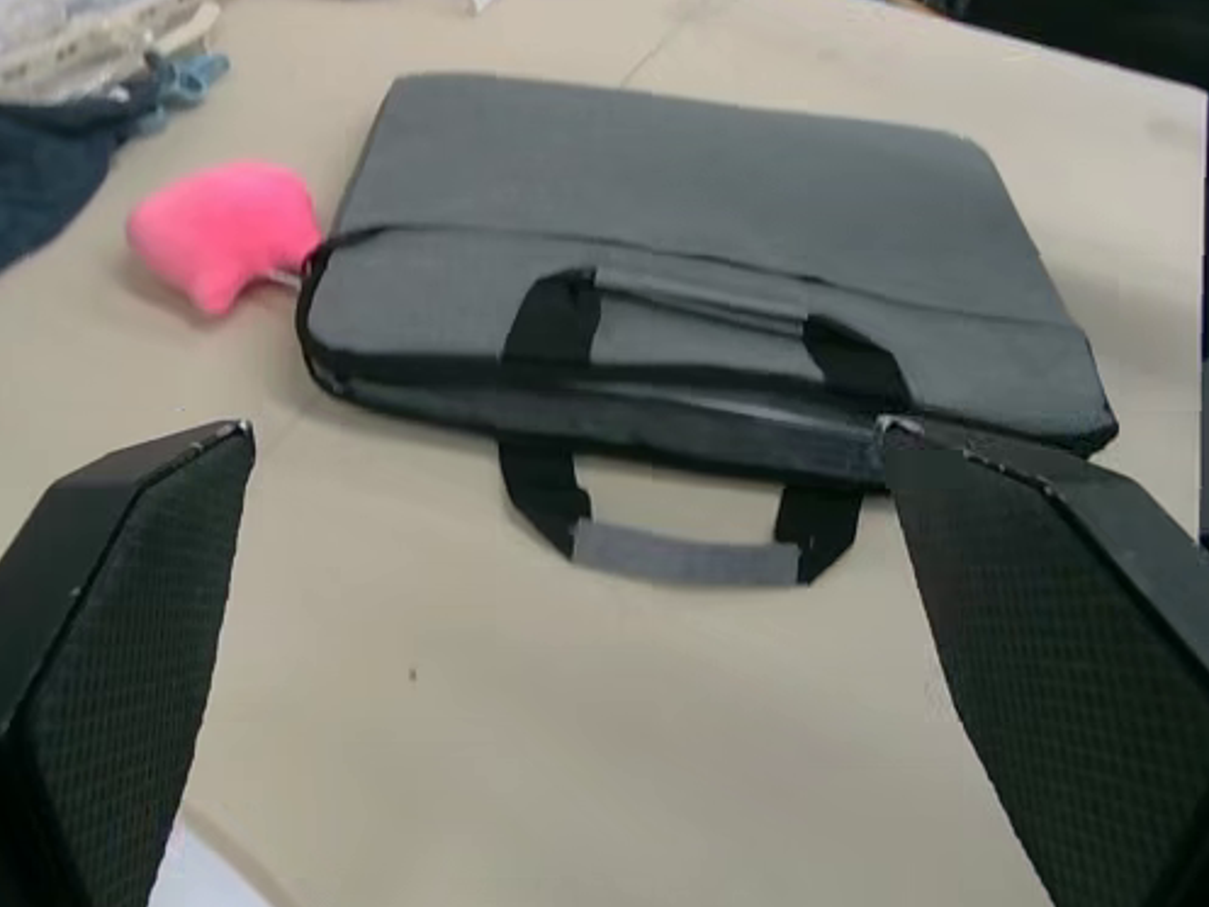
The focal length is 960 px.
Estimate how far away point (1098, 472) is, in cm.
7.7
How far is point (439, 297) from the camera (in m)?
0.455
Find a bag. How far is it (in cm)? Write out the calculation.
Pixel: (563, 268)
Endpoints: (302, 293), (1103, 394)
Span in pixels = √((1103 − 302)² + (394 − 293)²) = 807 px
Real span ≈ 37.6 cm
Distance = focal length × real span ÷ span in pixels = 960 × 37.6 ÷ 807 = 44.7 cm
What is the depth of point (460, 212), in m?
0.503
